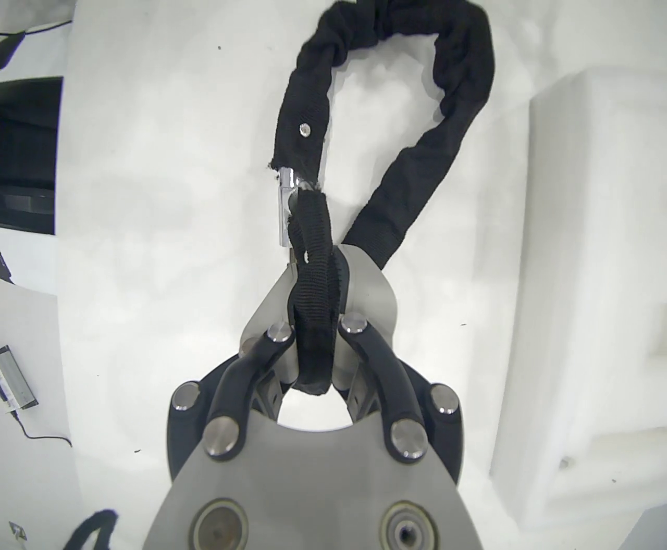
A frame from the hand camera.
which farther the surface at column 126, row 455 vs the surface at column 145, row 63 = the surface at column 126, row 455
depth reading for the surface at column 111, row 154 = 0.182 m
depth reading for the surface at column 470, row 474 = 0.197 m
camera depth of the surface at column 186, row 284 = 0.192 m
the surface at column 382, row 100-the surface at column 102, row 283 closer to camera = the surface at column 382, row 100
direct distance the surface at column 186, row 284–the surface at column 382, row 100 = 0.194 m
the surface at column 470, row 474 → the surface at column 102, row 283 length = 0.349 m
